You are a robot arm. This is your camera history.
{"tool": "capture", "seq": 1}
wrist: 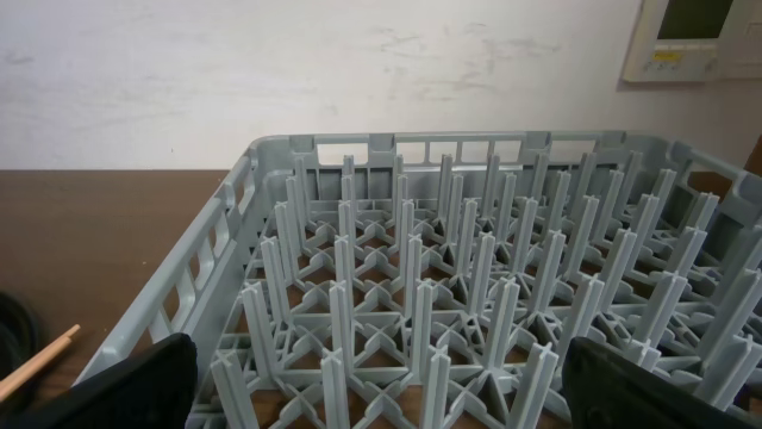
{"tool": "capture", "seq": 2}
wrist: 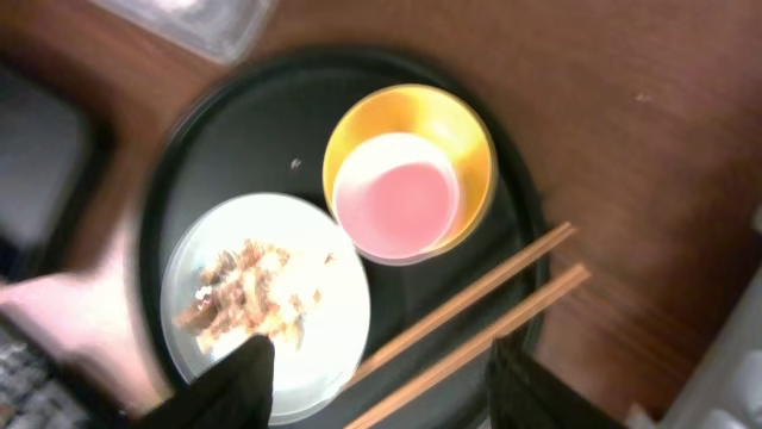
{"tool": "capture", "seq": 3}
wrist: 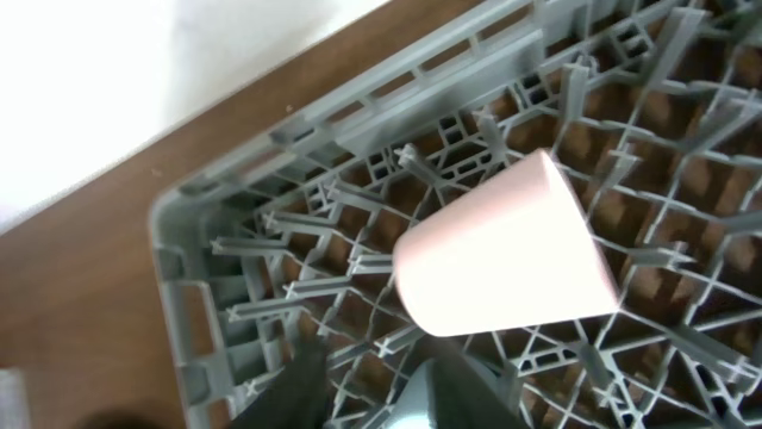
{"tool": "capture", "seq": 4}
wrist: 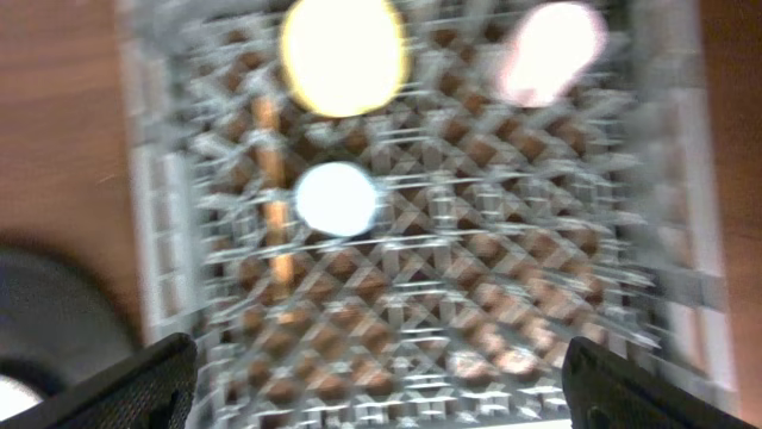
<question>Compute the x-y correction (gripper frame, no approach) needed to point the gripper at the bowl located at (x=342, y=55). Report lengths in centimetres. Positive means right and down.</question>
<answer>(-3, -6)</answer>
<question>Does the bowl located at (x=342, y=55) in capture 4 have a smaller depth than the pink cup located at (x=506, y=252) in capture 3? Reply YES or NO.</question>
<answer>NO</answer>
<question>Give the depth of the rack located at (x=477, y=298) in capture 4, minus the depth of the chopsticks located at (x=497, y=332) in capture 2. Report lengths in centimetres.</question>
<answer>13</answer>
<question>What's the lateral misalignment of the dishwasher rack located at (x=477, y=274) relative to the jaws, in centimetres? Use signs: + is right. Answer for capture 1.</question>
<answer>8</answer>
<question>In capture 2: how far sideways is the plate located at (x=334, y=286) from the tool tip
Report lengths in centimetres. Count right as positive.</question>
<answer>-4</answer>
